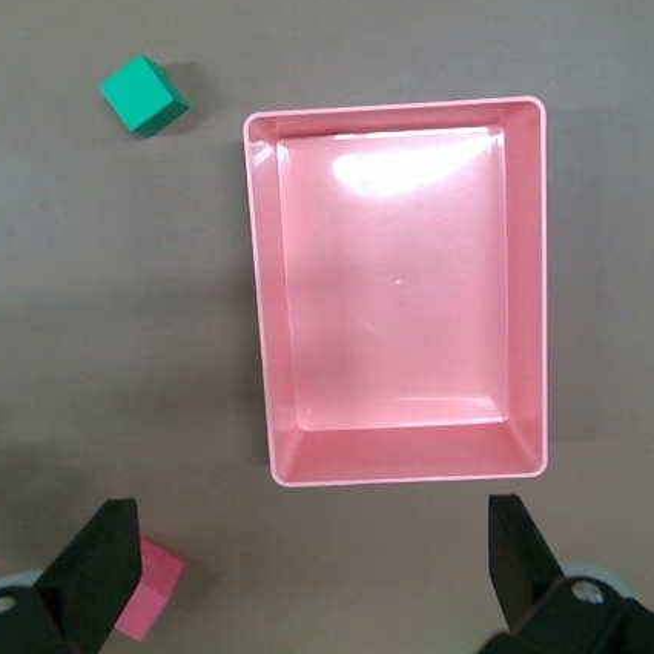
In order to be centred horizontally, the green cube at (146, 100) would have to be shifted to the right.
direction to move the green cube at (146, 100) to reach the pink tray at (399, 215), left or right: right
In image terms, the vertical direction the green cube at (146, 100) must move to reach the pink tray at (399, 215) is down.
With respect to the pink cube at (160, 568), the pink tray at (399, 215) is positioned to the right in the frame.
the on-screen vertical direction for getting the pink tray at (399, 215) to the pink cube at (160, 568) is down
